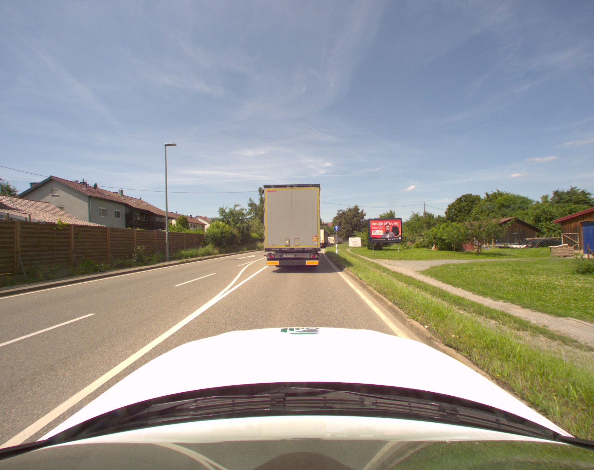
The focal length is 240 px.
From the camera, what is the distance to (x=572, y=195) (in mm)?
48306

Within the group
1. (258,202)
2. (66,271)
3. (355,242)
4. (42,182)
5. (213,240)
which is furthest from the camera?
(258,202)

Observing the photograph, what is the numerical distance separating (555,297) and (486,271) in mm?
5628

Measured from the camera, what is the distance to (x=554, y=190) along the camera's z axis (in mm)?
50438

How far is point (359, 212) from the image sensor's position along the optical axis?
51.8 meters

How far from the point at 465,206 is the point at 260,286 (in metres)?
69.4

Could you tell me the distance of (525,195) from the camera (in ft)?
158

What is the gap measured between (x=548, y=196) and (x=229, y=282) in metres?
74.3

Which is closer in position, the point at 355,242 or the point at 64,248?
the point at 64,248

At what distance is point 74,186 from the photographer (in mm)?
32207

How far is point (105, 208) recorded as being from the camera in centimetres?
3409

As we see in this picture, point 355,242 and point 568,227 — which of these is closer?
point 568,227

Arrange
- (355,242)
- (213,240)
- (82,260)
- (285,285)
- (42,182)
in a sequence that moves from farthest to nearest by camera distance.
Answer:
(355,242) > (42,182) > (213,240) > (82,260) > (285,285)

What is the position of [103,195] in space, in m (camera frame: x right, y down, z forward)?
(-28.31, -5.61, 34.73)

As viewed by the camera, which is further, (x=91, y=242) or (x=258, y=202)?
(x=258, y=202)

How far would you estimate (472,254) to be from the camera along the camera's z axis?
23.8 m

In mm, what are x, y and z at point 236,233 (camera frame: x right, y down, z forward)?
(-7435, -159, 29087)

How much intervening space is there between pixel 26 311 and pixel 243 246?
27093mm

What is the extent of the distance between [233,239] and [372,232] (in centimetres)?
1652

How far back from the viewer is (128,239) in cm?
1337

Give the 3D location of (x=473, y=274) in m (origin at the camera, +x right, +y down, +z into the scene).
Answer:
(8.27, 1.81, 11.13)

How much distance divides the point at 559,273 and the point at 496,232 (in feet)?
46.7

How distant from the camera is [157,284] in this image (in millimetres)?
8252
